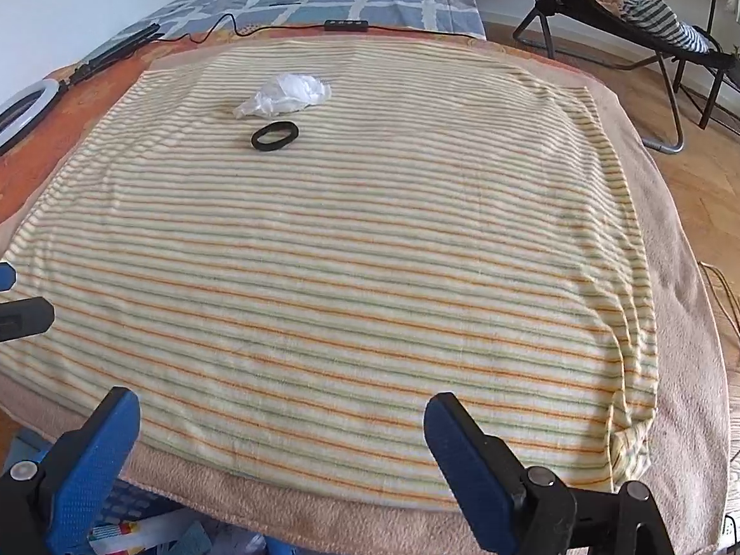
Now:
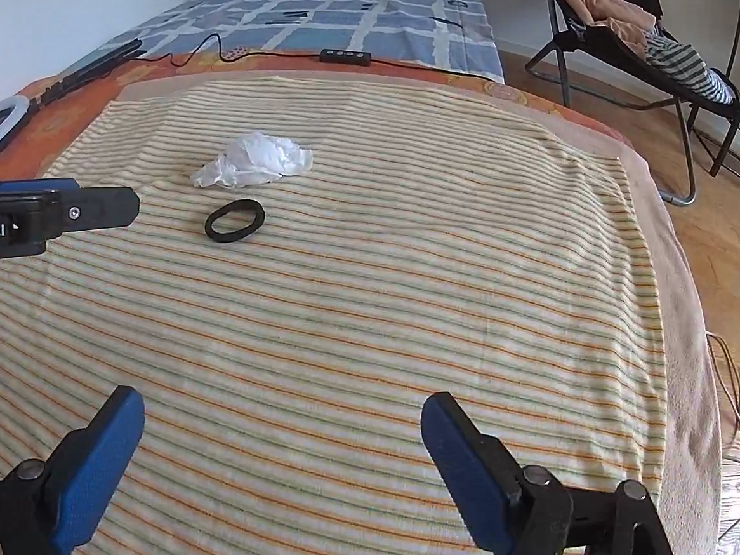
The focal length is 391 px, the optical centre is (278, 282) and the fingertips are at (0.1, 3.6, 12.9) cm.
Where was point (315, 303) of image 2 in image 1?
[346, 181]
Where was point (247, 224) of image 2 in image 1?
[285, 136]
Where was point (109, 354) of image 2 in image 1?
[180, 233]
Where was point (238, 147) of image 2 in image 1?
[272, 83]
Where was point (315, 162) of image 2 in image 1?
[333, 94]
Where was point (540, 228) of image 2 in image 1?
[515, 130]
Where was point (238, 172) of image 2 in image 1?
[273, 102]
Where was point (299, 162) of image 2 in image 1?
[321, 93]
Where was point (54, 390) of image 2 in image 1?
[132, 268]
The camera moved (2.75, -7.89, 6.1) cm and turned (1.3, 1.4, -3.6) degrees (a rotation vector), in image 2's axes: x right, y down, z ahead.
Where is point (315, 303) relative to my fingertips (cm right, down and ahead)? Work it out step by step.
Same point in image 1: (346, 181)
Lens distortion: small
With the camera's turn undone = (346, 181) rotated by (-1.3, -1.4, 3.6) degrees = (342, 195)
Shift in y = 195 − 303 = -108 px
Pixels from centre = 195 − 282 = -87 px
Depth = (focal length × move down − pixels from centre × move ahead) ÷ shift = (391 × (-7.89) − (-87) × 6.1) ÷ (-108) = (-3084.99 − (-530.7)) ÷ (-108) = -2554.29 ÷ (-108) = 23.7 cm
Right of the camera = (x − centre x) × depth ÷ focal length = (315 − 278) × 23.7 ÷ 391 = 2.2 cm
Down from the camera = (y − centre y) × depth ÷ focal length = (303 − 282) × 23.7 ÷ 391 = 1.3 cm
Offset = (right, down, depth) − fingertips = (2.2, 1.3, 23.7) − (0.1, 3.6, 12.9) = (2.1, -2.3, 10.8) cm
Would closing now pinch that exact spot? no
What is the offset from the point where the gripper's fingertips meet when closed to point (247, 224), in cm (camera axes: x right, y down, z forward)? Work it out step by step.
Same point in image 1: (285, 136)
Lens distortion: too large to triangulate
Estimated depth ≈ 27.0 cm
Right of the camera = (x − centre x) × depth ÷ focal length = (247 − 278) × 27.0 ÷ 391 = -2.1 cm
Down from the camera = (y − centre y) × depth ÷ focal length = (224 − 282) × 27.0 ÷ 391 = -4.0 cm
Offset = (right, down, depth) − fingertips = (-2.1, -4.0, 27.0) − (0.1, 3.6, 12.9) = (-2.2, -7.6, 14.1) cm
Would closing now pinch that exact spot? no
